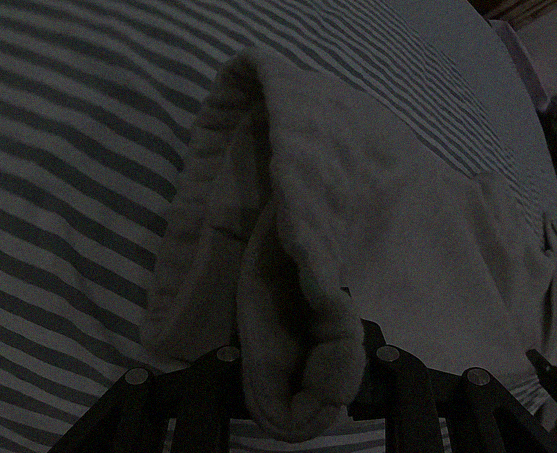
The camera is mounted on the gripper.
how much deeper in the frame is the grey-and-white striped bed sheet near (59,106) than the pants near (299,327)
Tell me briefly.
Roughly 30 mm farther from the camera.
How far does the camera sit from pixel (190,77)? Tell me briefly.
Looks like 161 mm.
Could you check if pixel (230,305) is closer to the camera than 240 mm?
Yes
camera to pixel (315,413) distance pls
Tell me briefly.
Roughly 67 mm.
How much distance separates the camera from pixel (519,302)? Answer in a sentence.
It's roughly 269 mm from the lens.
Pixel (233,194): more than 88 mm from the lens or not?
Yes
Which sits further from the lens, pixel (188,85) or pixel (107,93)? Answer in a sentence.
Pixel (188,85) is farther.
